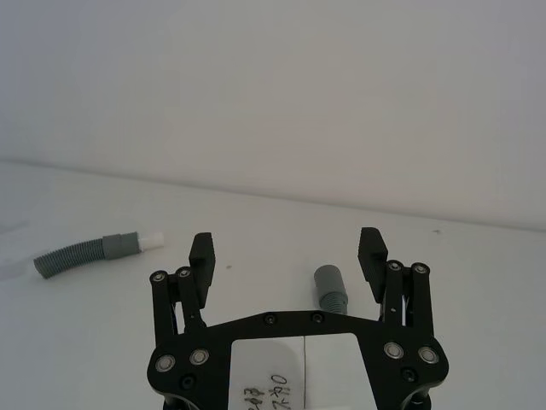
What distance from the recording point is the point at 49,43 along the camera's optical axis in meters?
0.427

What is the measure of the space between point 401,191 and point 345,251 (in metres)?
0.132

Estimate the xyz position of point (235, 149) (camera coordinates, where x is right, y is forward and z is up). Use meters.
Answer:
(-0.055, 0.467, 0.078)

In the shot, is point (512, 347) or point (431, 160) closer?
point (512, 347)

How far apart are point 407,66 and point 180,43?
0.267m

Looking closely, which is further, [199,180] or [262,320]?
[199,180]

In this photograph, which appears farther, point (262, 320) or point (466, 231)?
point (466, 231)

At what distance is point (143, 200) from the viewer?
465 mm

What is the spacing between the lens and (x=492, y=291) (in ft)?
1.152

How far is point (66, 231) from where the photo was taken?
0.403m

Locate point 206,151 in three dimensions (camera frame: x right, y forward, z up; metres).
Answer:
(-0.096, 0.477, 0.076)

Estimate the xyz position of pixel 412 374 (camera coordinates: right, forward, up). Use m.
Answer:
(0.042, 0.102, -0.052)

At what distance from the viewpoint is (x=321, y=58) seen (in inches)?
15.13

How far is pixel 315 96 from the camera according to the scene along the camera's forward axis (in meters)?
0.408

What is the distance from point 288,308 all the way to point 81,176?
391mm

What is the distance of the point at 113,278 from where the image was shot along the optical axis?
0.342 m

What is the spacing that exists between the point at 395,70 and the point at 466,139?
0.409ft

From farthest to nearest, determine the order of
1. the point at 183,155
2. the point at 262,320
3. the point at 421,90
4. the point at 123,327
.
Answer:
the point at 183,155
the point at 421,90
the point at 123,327
the point at 262,320

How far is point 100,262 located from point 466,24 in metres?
0.461

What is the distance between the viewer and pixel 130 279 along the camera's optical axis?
344mm

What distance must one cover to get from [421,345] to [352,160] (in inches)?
14.06

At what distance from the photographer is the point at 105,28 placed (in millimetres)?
407

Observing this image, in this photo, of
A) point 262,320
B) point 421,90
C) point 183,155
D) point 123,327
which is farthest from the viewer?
point 183,155
